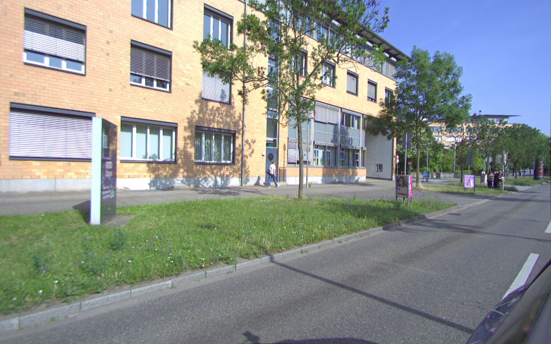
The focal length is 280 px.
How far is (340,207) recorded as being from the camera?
9861 millimetres

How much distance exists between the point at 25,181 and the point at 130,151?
4180mm

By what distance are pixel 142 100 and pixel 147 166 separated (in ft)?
10.1

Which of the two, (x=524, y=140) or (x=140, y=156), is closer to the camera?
(x=140, y=156)

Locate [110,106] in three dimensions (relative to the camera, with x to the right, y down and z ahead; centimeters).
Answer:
(-727, -270, 1284)

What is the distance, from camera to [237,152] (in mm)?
17656

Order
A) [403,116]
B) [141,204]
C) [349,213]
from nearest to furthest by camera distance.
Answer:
[349,213] → [141,204] → [403,116]

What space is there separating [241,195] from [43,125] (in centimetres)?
840

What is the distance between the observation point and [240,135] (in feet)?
58.4

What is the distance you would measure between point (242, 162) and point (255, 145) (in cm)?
153

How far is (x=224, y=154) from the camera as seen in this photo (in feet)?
59.2

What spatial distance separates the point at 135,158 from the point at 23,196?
4.62m

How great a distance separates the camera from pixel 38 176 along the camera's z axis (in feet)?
36.7

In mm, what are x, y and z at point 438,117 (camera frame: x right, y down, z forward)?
(11425, -3398, 19574)

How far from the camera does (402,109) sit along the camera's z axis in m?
18.7

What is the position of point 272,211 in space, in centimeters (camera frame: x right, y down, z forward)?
(3, 129, 889)

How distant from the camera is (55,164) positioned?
37.8 ft

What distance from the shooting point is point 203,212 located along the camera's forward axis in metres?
8.35

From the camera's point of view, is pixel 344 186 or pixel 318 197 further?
pixel 344 186

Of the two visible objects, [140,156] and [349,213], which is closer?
[349,213]

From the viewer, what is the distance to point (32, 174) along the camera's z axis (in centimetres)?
1107

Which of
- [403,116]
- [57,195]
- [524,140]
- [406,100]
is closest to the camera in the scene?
[57,195]

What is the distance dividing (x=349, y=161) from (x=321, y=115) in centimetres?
568
